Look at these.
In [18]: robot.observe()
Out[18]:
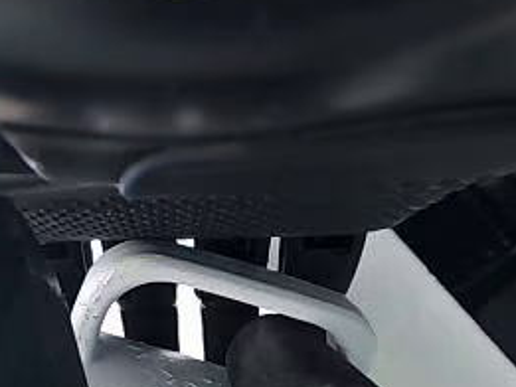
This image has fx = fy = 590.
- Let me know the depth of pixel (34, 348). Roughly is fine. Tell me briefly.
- Around 55 mm.
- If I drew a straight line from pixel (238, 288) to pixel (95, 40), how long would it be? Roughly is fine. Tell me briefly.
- It's about 62 mm.
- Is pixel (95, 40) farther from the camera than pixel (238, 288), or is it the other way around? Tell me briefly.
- Pixel (238, 288) is further away.
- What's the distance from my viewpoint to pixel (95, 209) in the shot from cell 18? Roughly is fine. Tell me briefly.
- Close to 77 mm.
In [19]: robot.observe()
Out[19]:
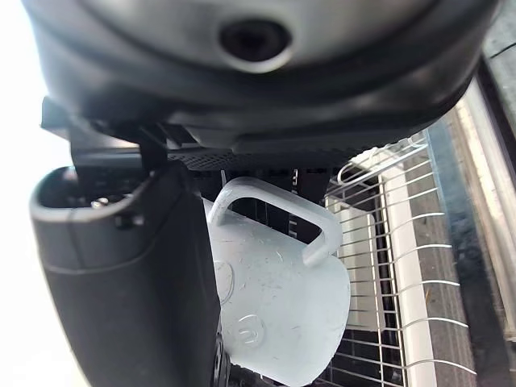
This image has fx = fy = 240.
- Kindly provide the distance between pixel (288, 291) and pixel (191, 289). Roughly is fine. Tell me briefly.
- Approximately 56 mm.
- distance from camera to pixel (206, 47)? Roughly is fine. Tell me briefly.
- 41 mm.
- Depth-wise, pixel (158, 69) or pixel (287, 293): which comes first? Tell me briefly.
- Pixel (158, 69) is closer.
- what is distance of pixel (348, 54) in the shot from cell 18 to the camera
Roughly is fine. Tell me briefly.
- It's roughly 53 mm from the lens.
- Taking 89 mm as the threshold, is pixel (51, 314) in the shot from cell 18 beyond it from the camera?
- No.
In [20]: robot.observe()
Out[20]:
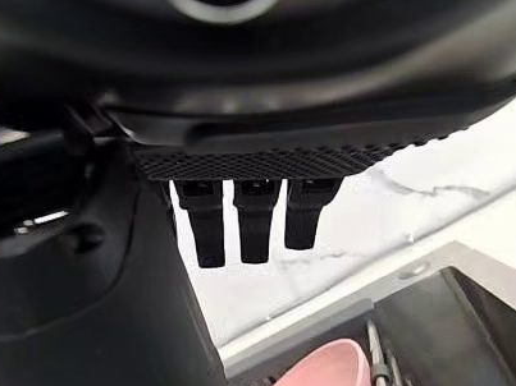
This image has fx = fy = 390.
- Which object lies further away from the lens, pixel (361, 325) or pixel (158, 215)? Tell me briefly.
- Pixel (361, 325), it's more distant.
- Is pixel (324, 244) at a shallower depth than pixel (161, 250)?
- No.
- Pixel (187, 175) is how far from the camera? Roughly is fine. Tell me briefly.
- Approximately 88 mm.
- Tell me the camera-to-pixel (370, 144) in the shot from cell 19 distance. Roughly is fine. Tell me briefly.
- It's 64 mm away.
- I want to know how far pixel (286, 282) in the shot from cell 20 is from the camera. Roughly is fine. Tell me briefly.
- About 535 mm from the camera.
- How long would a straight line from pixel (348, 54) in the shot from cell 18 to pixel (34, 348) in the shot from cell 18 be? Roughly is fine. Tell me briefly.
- ~39 mm
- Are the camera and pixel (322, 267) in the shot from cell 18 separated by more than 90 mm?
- Yes.
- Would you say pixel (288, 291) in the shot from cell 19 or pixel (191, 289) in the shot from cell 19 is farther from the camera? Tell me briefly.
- Pixel (288, 291) in the shot from cell 19, I'd say.
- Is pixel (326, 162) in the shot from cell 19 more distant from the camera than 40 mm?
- Yes.
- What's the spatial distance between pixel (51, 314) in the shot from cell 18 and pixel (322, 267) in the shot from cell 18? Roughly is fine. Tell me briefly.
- About 67 mm.
